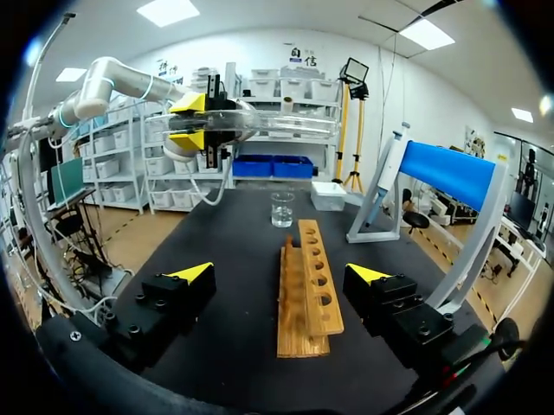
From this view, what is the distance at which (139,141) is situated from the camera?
1993 mm

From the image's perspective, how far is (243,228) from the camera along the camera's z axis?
0.487 meters

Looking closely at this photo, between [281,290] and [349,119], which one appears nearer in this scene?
[281,290]

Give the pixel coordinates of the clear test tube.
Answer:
(277, 127)

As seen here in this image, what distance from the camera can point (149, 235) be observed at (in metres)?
1.630

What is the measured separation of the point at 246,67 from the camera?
190.6 cm

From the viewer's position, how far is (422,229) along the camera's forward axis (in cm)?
195.8

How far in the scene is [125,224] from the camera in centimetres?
176.9

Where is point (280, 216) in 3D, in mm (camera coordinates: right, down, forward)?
(-2, 37, 487)

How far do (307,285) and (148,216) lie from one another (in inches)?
101.78

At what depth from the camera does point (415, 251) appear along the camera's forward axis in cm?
37.7

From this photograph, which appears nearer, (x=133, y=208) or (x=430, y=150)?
(x=430, y=150)

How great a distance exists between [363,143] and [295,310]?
8.361 ft

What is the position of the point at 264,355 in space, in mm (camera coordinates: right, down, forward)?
(-21, 200, 175)

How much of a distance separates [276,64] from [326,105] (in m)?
1.003

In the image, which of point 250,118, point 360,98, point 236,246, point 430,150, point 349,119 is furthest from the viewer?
point 349,119

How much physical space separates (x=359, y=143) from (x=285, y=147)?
96.3 cm

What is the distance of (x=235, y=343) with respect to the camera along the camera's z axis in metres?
0.189
